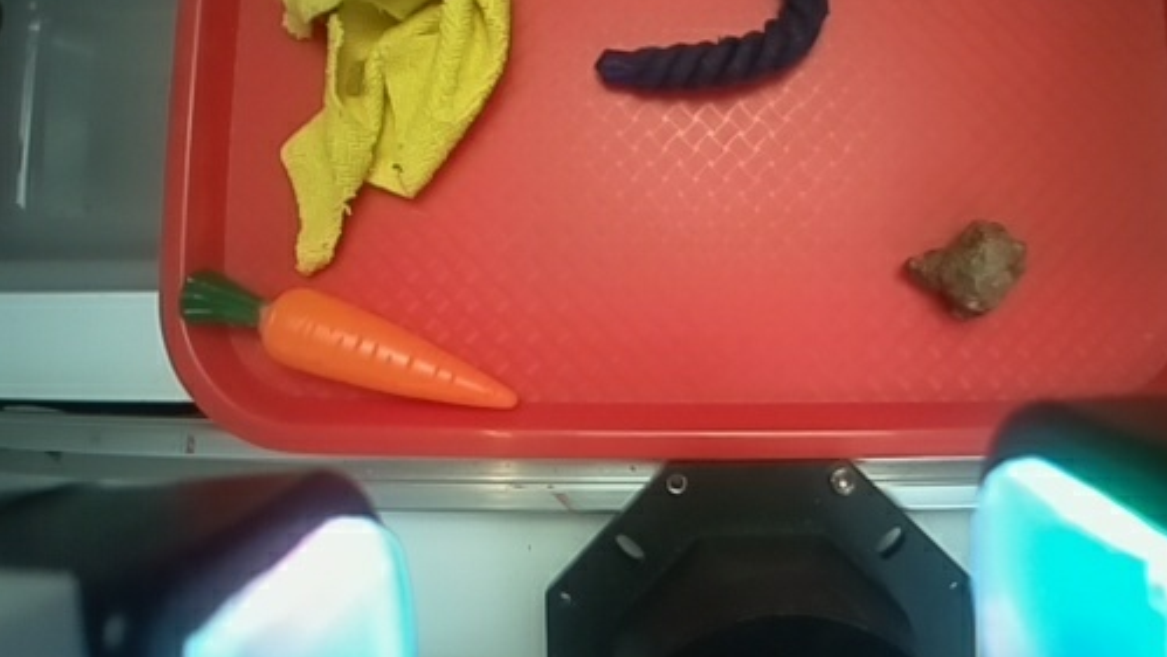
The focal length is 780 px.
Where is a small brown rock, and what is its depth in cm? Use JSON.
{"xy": [971, 265], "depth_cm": 28.4}
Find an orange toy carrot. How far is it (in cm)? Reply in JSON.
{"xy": [363, 347], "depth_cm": 28.1}
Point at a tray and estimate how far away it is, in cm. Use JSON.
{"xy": [691, 234], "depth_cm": 30.0}
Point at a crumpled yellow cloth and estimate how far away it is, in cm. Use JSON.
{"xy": [398, 71], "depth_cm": 29.7}
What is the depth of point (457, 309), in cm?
29.6
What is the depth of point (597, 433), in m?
0.279
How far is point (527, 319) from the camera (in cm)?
29.6
